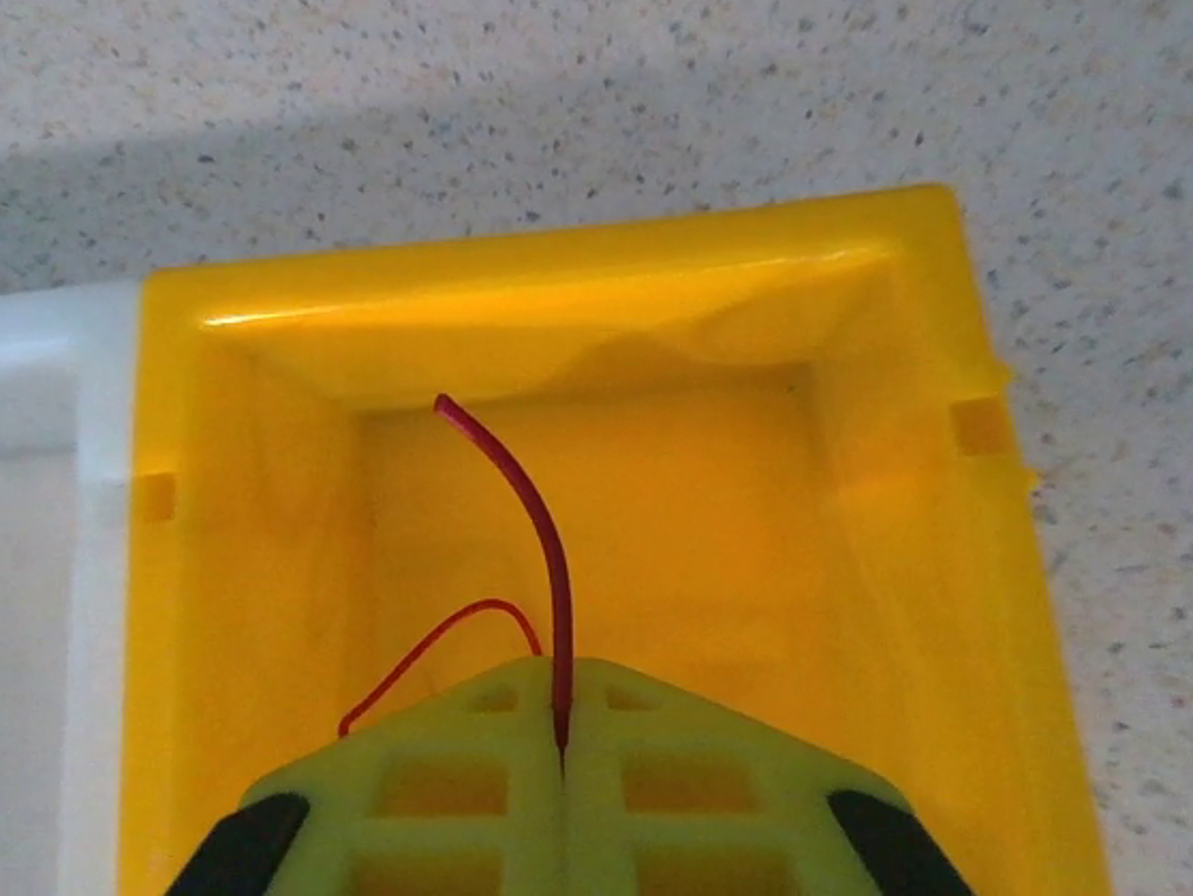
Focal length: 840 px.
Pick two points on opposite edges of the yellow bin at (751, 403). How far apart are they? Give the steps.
Physical size ≈ 11.9 cm
Edges: (133, 541), (1033, 541)
Size in pixels = 1033 - 133 = 900 px
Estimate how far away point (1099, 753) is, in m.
0.17
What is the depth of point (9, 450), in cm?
20.1
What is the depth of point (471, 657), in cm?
18.1
